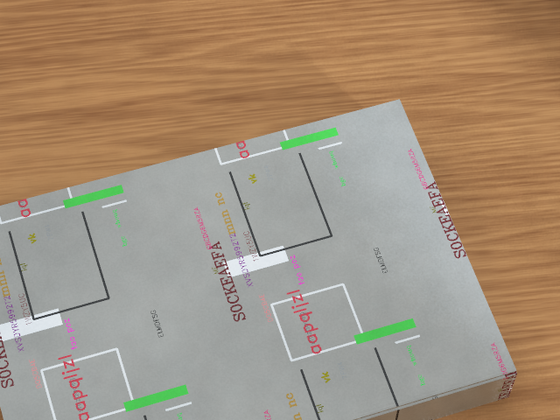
* **Distance (the surface at (449, 181), the surface at (132, 414)):** 6.9 inches
* **Euclidean the surface at (171, 350)–the surface at (91, 381):** 1.3 inches
* **measured depth of the surface at (449, 181):** 27.0 inches
* **the surface at (91, 381) depth from viewpoint:** 24.1 inches
* **range to the surface at (171, 350):** 24.4 inches
* **the surface at (381, 419) camera range:** 24.1 inches
* **sensor-to-surface at (429, 264) distance:** 25.2 inches
* **Distance (the surface at (232, 170), the surface at (381, 419)):** 4.8 inches
